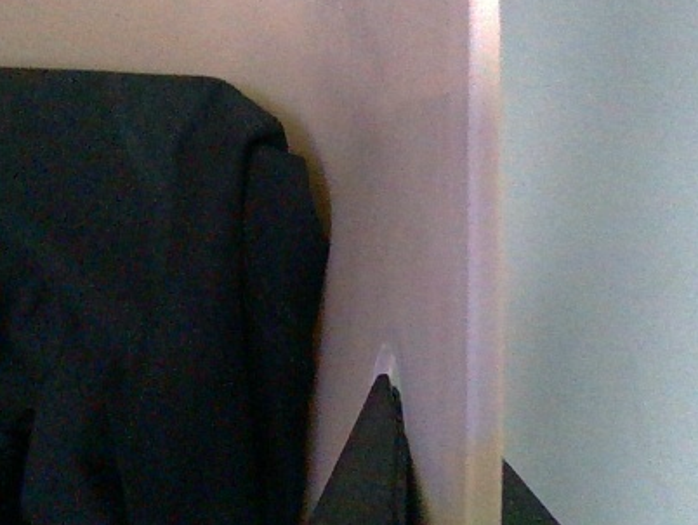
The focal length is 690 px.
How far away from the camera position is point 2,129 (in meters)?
0.214

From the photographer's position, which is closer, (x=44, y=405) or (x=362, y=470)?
(x=362, y=470)

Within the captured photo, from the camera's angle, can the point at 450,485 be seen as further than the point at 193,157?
No

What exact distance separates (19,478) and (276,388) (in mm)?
87

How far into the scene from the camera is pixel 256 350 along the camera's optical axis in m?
0.187

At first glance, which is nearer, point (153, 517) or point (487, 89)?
point (487, 89)

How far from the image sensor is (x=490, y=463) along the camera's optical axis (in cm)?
6.9

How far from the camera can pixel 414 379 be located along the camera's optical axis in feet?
0.286

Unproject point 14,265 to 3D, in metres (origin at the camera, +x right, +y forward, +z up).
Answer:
(-0.107, 0.217, -0.001)

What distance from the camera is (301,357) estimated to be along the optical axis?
188 millimetres

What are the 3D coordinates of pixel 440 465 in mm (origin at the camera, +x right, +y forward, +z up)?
(10, 78, -22)

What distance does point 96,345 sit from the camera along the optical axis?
7.95 inches

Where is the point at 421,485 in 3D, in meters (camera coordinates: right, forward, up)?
(0.008, 0.080, -0.026)

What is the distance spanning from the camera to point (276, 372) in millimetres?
185

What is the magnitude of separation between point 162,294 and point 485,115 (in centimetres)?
13.8

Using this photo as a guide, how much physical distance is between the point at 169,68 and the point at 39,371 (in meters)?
0.102

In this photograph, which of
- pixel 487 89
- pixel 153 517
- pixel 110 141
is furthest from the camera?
pixel 110 141

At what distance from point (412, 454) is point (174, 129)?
142 mm

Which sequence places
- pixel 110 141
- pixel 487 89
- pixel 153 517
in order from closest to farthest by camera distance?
pixel 487 89
pixel 153 517
pixel 110 141

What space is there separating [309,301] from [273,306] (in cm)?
1.0

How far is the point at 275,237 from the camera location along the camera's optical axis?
0.636ft

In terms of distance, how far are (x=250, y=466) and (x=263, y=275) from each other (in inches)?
1.98

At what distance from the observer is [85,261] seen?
0.680 ft
